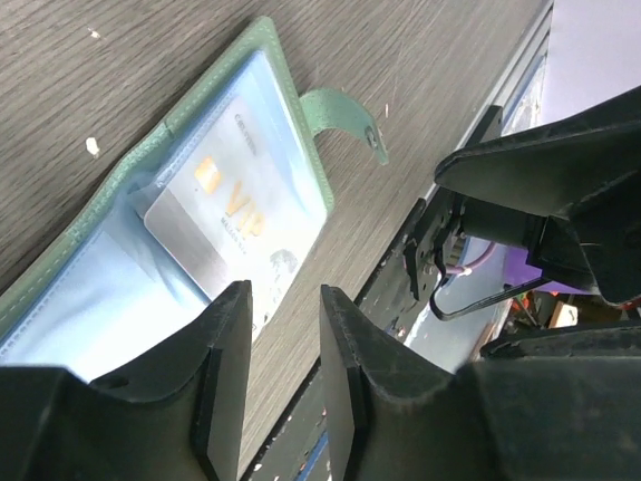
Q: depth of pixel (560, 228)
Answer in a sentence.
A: The camera is separated from pixel (560, 228) by 36.1 cm.
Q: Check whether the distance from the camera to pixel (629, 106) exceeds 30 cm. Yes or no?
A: No.
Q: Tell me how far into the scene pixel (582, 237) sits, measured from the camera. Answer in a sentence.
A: The range from the camera to pixel (582, 237) is 19.2 cm.
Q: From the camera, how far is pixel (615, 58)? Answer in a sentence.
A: The depth of pixel (615, 58) is 57.8 cm.
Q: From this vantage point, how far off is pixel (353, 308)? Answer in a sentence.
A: The camera sees pixel (353, 308) at a depth of 11.7 cm.
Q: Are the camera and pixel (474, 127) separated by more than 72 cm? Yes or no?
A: No.
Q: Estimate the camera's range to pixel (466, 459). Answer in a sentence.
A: The camera is separated from pixel (466, 459) by 3.6 cm.
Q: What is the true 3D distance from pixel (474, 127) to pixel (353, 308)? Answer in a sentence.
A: Taking depth into account, pixel (474, 127) and pixel (353, 308) are 36.5 cm apart.
